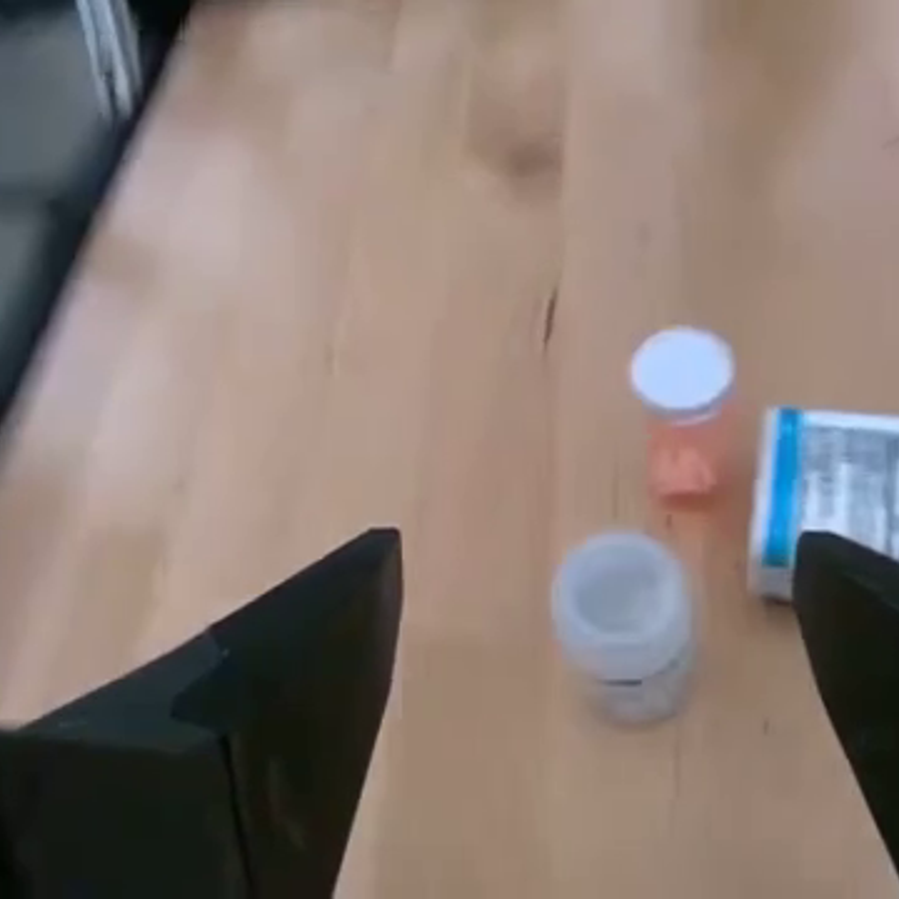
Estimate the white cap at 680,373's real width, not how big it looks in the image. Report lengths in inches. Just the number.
1.0
